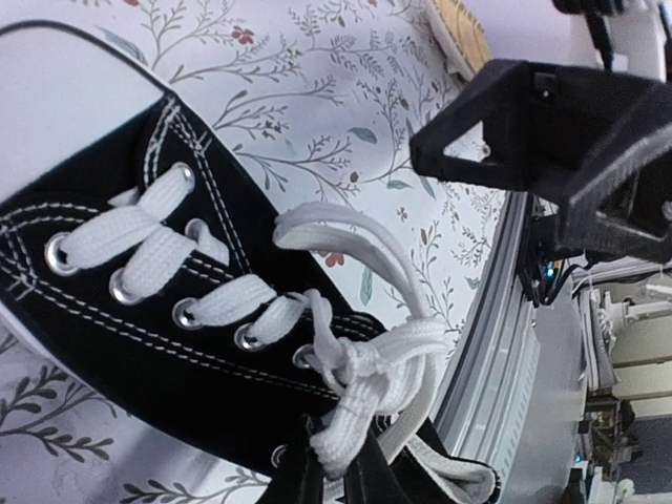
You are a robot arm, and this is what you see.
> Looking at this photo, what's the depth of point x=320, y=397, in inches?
4.0 in
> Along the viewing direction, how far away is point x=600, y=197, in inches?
2.9 in
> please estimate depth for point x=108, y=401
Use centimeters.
9.2 cm
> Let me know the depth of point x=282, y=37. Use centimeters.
18.2 cm
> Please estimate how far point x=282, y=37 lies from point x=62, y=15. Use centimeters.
12.2 cm
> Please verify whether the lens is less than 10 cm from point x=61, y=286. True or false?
True
